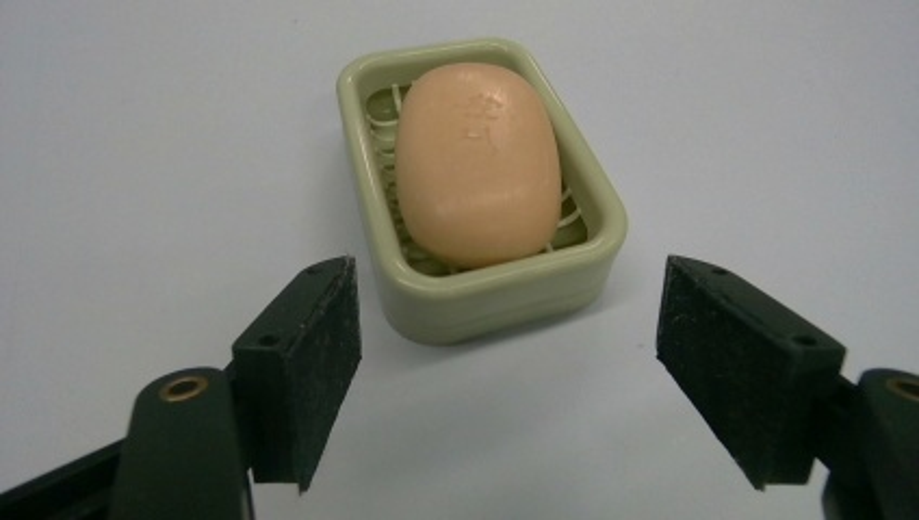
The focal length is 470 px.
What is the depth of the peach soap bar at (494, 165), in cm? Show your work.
Physical size ≈ 5.5 cm
Edge pixels: (395, 165), (558, 165)
Size in pixels = 558 - 395 = 163 px
Depth = focal length × physical size / size in pixels = 470 × 5.5 / 163 = 15.9 cm
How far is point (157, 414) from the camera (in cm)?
6.1
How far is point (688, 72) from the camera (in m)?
0.246
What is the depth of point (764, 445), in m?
0.072
